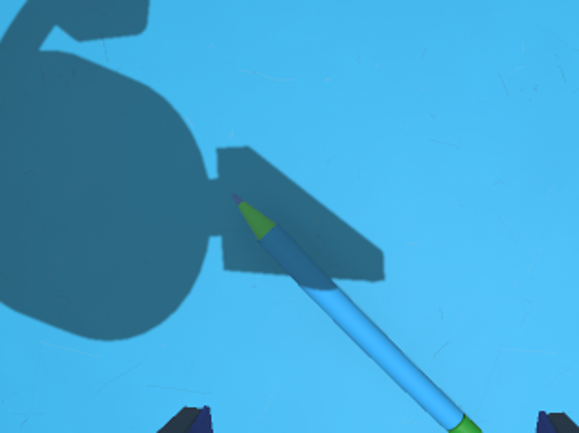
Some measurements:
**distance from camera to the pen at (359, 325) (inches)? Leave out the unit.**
6.9

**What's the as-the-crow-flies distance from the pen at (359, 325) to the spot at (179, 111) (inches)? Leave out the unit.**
3.8

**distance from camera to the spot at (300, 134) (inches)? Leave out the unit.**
7.2

